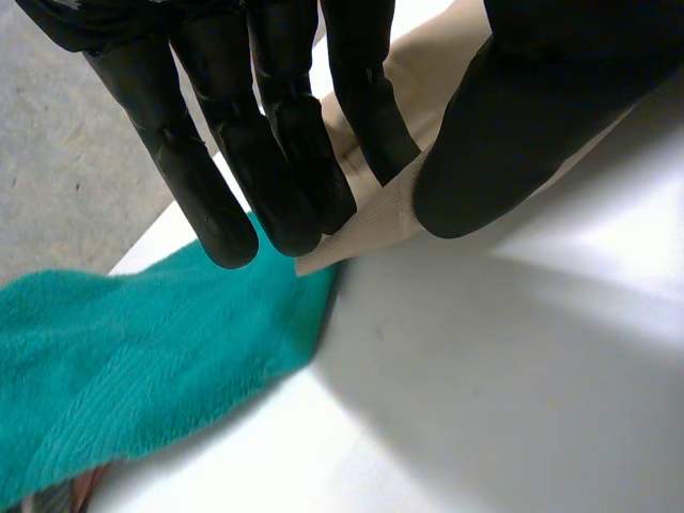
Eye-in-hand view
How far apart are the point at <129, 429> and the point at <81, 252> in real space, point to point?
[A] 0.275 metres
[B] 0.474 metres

[B]

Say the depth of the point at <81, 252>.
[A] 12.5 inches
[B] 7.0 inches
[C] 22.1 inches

[C]

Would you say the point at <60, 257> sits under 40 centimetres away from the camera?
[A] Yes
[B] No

[B]

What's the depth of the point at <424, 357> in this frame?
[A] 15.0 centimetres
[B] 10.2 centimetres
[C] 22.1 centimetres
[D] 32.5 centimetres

[A]

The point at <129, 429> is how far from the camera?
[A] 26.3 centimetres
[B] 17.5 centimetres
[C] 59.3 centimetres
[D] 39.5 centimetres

[B]

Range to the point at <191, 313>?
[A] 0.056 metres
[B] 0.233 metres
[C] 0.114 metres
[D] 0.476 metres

[B]

